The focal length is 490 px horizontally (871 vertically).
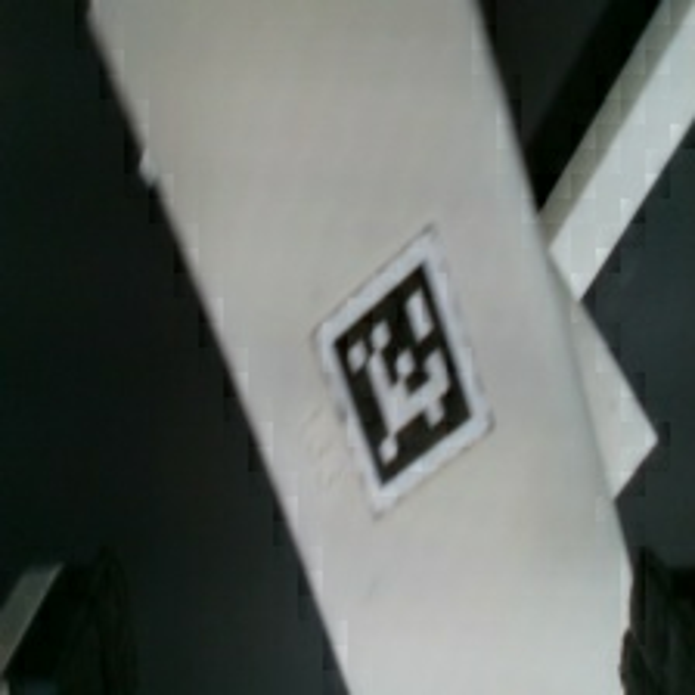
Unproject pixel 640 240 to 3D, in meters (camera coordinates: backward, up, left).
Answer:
(-0.248, 0.029, -0.145)

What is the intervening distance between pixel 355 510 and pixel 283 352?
0.074ft

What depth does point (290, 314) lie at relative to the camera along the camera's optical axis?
3.58 inches

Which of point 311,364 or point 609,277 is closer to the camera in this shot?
point 311,364

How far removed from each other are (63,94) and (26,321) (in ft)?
0.250

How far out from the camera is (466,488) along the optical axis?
9.4 cm

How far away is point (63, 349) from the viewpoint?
0.274 metres

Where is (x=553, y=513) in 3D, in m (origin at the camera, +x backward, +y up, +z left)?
(-0.094, -0.018, -0.038)

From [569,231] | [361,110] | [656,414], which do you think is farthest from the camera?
[656,414]

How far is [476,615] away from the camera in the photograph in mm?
98

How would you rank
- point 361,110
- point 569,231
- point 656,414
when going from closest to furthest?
1. point 361,110
2. point 569,231
3. point 656,414

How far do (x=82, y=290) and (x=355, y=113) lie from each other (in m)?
0.235

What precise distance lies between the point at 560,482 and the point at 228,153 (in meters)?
0.070

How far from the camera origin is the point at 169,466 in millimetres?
283

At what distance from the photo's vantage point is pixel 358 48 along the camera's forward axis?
8.2cm

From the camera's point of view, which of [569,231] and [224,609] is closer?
[569,231]

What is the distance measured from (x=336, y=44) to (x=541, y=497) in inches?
2.37

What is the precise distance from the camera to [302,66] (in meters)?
0.083

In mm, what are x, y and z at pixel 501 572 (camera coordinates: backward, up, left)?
(-96, -25, -29)

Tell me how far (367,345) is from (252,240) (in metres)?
0.024

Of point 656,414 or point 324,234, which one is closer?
point 324,234

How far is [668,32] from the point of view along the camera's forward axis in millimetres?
210

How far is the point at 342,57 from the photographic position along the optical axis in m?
0.083
